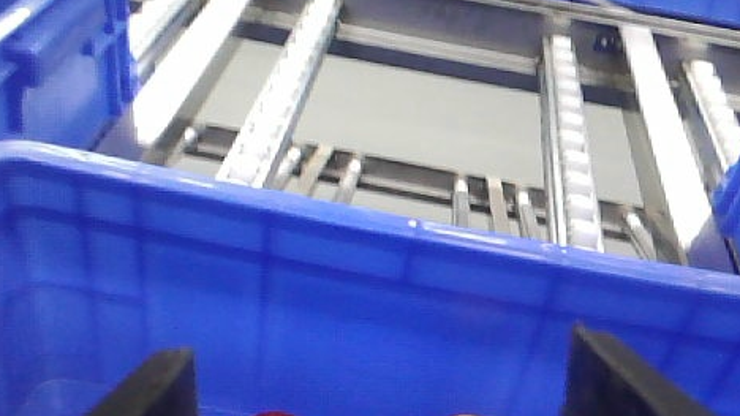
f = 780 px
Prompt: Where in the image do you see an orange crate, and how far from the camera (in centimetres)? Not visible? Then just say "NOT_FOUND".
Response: NOT_FOUND

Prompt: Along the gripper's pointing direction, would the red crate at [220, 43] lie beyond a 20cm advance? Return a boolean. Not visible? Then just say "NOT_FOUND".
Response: NOT_FOUND

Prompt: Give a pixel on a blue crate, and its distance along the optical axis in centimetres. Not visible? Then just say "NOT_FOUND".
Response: [339, 233], 37cm

